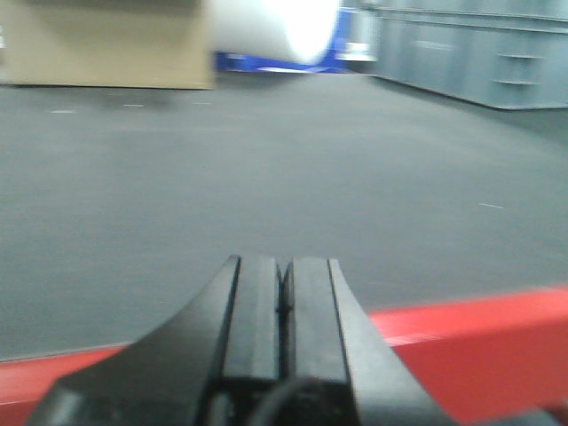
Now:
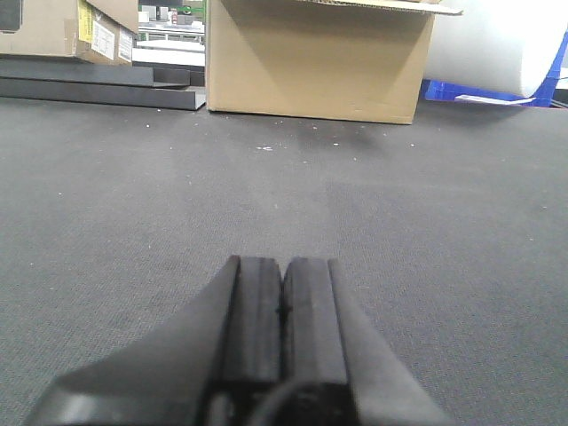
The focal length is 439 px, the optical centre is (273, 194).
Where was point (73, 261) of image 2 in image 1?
out of view
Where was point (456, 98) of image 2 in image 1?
[257, 70]
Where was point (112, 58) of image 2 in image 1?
out of view
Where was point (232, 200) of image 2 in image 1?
[24, 148]
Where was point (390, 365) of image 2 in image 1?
on the gripper
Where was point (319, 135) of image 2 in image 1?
[122, 99]
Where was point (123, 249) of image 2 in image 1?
out of view
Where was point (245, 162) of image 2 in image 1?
[41, 122]
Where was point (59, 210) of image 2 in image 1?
out of view
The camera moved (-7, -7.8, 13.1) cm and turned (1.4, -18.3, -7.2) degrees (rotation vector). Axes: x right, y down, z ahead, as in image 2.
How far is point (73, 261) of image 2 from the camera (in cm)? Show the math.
Match in image 1: out of view, so can't triangulate
Estimated depth ≈ 37.2 cm
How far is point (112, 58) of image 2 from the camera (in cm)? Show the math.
Match in image 1: out of view, so can't triangulate
Estimated depth ≈ 97.5 cm
